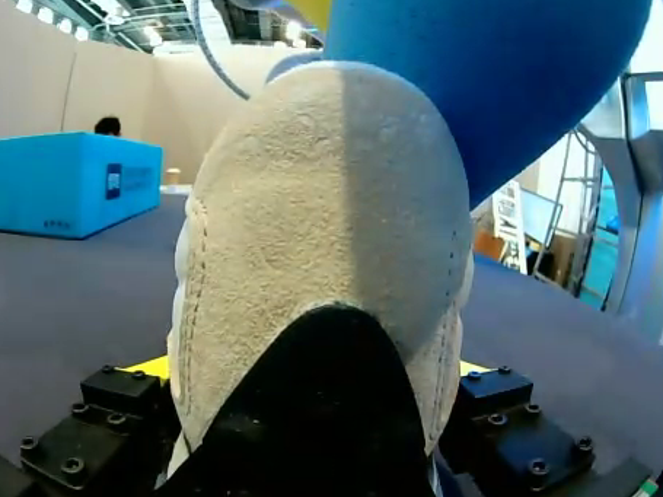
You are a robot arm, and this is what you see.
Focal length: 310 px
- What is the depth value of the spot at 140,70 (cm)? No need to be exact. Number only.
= 198
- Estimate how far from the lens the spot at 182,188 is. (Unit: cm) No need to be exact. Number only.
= 169
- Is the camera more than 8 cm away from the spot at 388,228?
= No.
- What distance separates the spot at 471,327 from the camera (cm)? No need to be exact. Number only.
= 23
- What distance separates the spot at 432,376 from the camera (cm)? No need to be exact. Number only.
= 6
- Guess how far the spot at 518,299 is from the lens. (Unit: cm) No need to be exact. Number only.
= 30
